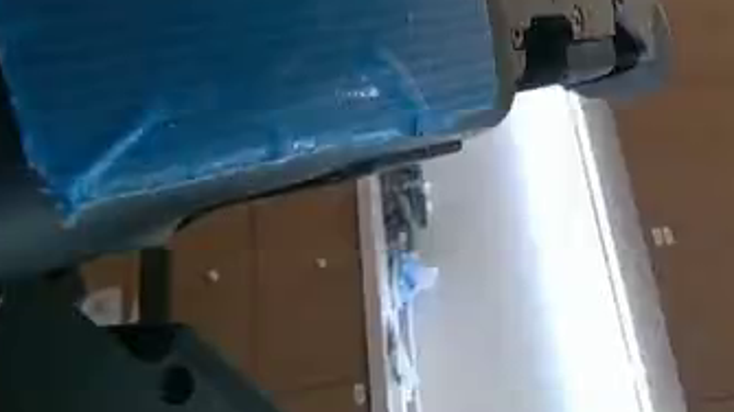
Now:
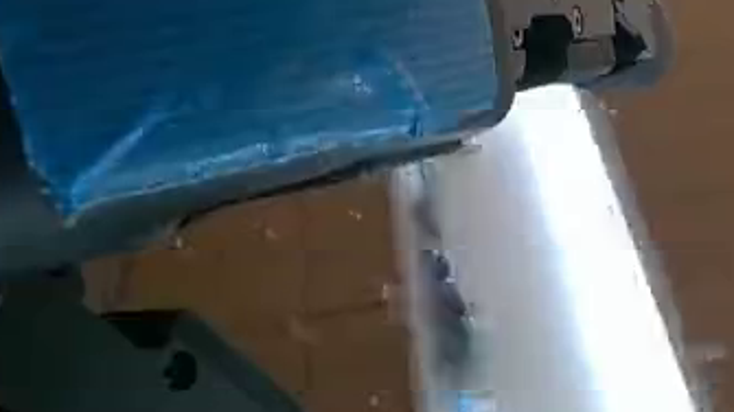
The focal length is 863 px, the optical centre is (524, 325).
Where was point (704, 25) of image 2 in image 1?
out of view
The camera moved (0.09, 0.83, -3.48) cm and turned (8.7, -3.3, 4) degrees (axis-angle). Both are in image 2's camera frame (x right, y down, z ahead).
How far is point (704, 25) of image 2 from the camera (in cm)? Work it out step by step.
Same point in image 1: out of view, so can't triangulate
Depth: about 280.4 cm
